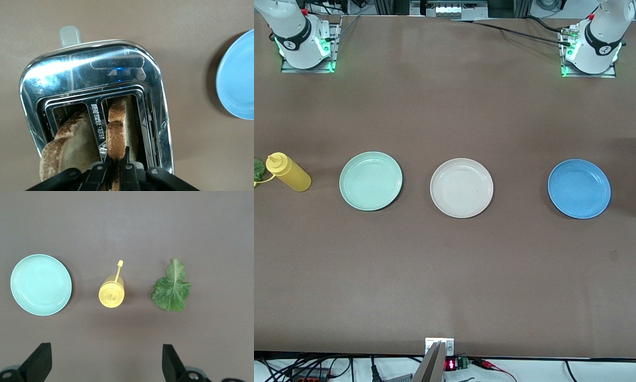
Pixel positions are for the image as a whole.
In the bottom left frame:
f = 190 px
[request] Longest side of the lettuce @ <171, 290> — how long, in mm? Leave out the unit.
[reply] 151
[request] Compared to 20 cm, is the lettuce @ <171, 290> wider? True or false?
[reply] False
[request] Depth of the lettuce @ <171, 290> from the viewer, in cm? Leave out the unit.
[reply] 59.7
